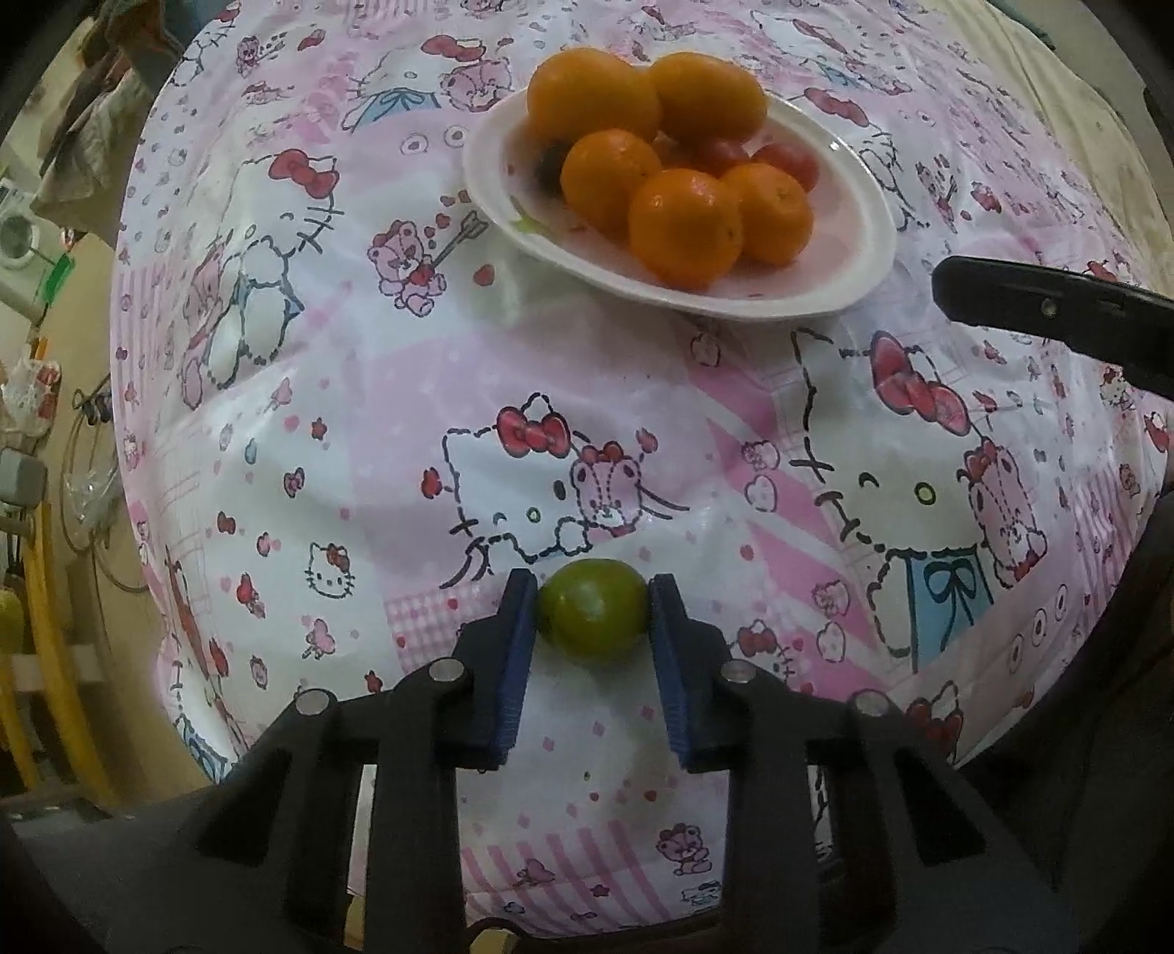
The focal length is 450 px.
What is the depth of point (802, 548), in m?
0.138
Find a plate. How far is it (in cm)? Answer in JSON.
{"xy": [850, 253], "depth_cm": 15.8}
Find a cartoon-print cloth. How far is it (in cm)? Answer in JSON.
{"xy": [373, 412], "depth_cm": 13.6}
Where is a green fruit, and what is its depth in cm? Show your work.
Location: (593, 607)
Edge pixels: (592, 558), (592, 660)
Size in the image = 660 - 558 = 102 px
Real size ≈ 2.7 cm
Distance = focal length × real size / size in the image = 450 × 2.7 / 102 = 11.9 cm
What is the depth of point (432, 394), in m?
0.143
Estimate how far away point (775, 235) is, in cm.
14.7
